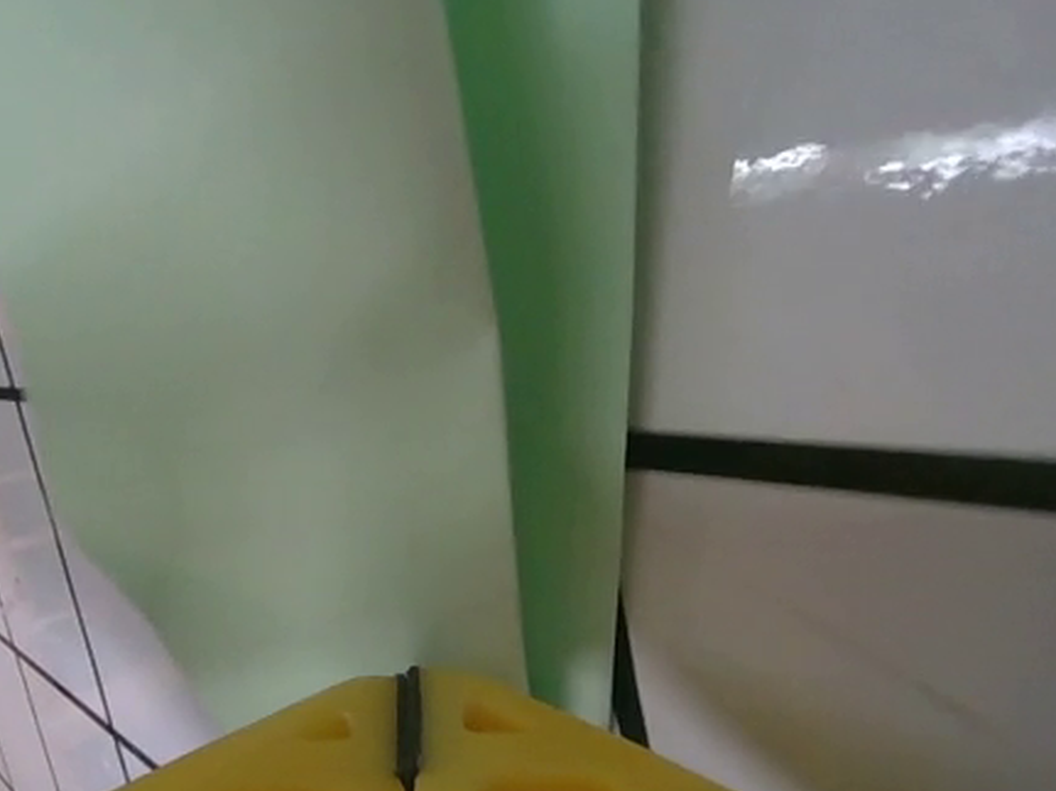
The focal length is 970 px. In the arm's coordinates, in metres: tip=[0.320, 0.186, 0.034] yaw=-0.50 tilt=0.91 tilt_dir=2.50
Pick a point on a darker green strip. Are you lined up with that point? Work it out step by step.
Darker green strip: pixel (550, 145)
Where the gripper would land, going straight down: (559, 646)
Offset right in the image ≈ -0.003 m
Offset up in the image ≈ 0.053 m
Image right, in the arm's axes = (cos(yaw), sin(yaw)) = (cos(-0.50), sin(-0.50)) = (0.878, -0.479)
Image up, in the arm's axes = (-sin(yaw), cos(yaw)) = (0.479, 0.878)
Move = offset right × image right + offset up × image up = -0.003 × (0.878, -0.479) + 0.053 × (0.479, 0.878) = (0.023, 0.048) m
New position = tip + move = (0.320, 0.186) + (0.023, 0.048) = (0.343, 0.234) m
Distance to move = √(0.023² + 0.048²) = 0.053 m
Lined up (within 0.02 m)? 0.053 ≥ 0.02, so no
